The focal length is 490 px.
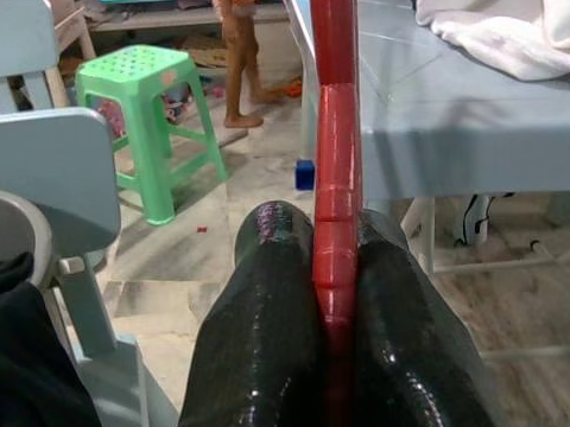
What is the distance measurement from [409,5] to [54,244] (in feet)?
1.408

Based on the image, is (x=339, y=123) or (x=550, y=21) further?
(x=550, y=21)

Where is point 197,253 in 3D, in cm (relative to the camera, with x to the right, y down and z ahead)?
(-23.9, 10.8, 130.3)

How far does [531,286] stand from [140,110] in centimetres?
107.5

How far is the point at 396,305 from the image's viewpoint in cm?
6.2

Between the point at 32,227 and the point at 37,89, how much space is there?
94.6 cm

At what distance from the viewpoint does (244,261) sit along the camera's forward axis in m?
0.076

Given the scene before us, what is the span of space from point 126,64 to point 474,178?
1249 millimetres

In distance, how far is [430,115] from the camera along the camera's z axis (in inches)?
10.27

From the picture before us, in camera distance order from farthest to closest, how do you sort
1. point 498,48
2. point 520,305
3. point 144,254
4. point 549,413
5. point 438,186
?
point 144,254
point 520,305
point 549,413
point 498,48
point 438,186

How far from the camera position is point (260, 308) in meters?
0.061

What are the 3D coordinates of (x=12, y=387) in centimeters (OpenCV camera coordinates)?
(-18.8, 12.0, 33.0)

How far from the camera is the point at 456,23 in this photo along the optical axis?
0.375 metres

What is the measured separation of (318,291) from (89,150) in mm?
558

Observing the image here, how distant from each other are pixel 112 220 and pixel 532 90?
0.501m

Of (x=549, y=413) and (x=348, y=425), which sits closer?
(x=348, y=425)

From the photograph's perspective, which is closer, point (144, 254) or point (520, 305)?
point (520, 305)

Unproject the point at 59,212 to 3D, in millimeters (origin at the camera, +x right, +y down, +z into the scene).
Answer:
(-279, -1, 589)

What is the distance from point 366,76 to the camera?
12.39 inches

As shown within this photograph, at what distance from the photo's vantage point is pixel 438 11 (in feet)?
1.292

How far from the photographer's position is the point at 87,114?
0.549 m

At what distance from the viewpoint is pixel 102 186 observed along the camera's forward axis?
588 millimetres

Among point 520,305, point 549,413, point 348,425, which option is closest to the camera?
point 348,425
